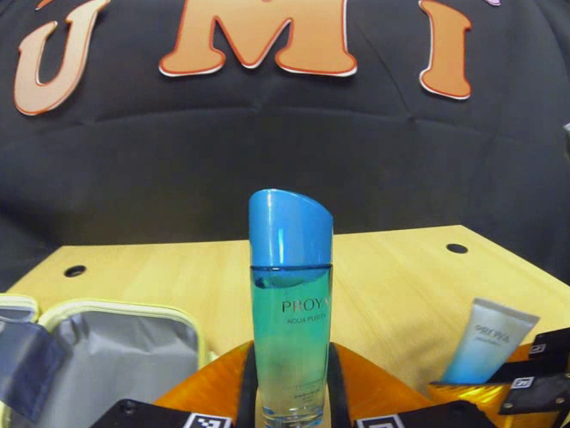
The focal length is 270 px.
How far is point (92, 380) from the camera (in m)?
0.214
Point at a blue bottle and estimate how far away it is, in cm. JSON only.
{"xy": [290, 217], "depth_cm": 10.6}
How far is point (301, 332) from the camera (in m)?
0.109
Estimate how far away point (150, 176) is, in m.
0.528
